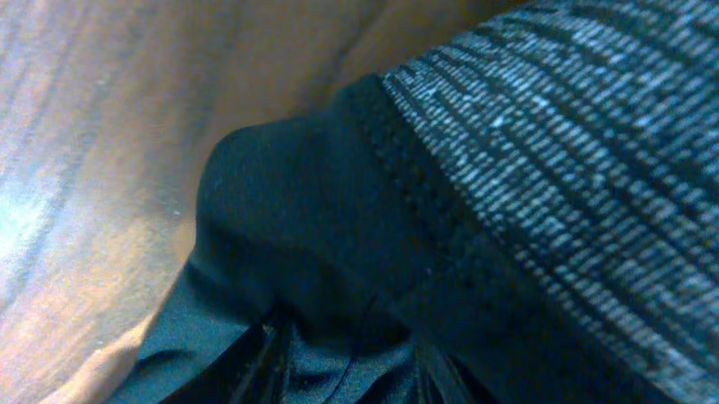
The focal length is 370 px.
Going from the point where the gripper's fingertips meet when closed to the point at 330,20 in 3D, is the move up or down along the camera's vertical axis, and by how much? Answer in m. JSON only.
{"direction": "up", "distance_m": 0.074}

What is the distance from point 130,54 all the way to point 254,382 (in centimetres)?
8.2

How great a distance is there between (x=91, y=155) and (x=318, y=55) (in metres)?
0.070

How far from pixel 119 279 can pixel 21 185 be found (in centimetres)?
3.9

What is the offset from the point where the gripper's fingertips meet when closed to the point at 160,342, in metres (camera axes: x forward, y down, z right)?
(0.018, 0.010, -0.061)

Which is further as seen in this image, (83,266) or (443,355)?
(83,266)

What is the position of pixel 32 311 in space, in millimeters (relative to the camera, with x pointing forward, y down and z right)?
(122, 37, -109)

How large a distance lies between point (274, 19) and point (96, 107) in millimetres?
54

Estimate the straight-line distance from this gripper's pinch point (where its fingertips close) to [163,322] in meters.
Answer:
0.061

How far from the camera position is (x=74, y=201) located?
10.5 centimetres

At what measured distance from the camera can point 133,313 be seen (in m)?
0.115

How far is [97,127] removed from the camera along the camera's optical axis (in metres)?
0.097

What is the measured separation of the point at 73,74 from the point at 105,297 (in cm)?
6.8

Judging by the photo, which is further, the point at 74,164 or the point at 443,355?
the point at 74,164

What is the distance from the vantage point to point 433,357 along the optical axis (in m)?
0.069

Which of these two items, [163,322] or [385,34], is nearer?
[385,34]

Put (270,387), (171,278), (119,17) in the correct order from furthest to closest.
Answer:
(171,278)
(119,17)
(270,387)

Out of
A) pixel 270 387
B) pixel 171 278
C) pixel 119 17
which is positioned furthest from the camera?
pixel 171 278

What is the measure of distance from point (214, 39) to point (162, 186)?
0.137 ft

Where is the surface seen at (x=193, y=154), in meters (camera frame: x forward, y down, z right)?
(0.095, -0.012, -0.042)

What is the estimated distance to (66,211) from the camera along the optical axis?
4.19 inches

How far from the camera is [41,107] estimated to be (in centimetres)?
9.7

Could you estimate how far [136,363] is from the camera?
120mm

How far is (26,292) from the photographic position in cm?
11.9

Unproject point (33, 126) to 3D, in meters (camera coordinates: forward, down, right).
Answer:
(0.099, -0.020, -0.089)

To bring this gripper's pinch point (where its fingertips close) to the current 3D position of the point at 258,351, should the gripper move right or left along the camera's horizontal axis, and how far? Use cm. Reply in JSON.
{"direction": "left", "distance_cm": 1.8}

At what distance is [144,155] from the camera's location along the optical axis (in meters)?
0.097
